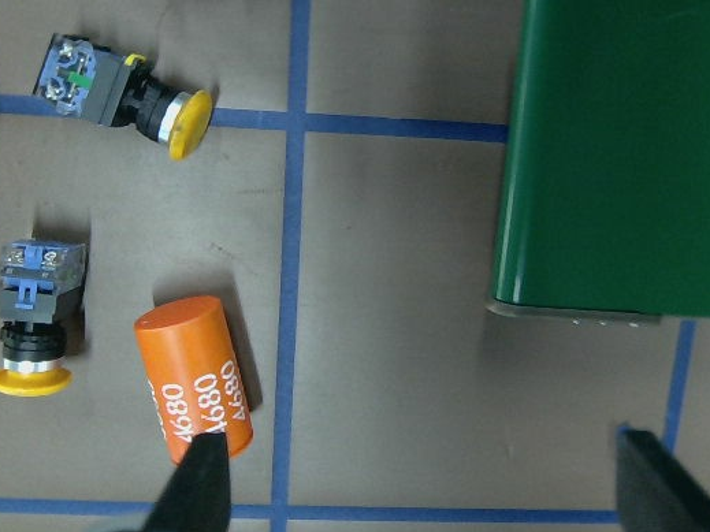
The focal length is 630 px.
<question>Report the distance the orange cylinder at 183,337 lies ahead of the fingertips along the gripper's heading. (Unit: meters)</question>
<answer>0.156 metres</answer>
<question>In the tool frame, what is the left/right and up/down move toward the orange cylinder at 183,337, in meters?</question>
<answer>Left: 0.109 metres, down: 0.023 metres</answer>
